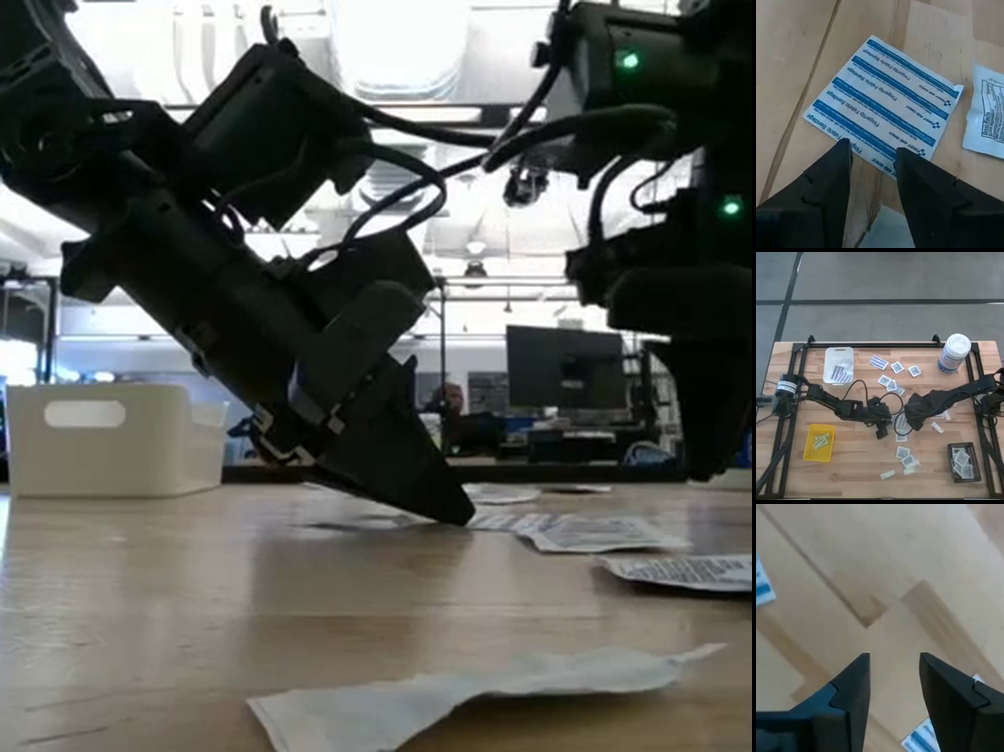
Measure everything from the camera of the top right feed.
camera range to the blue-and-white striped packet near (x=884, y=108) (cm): 13.8
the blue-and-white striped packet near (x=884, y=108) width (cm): 6.8
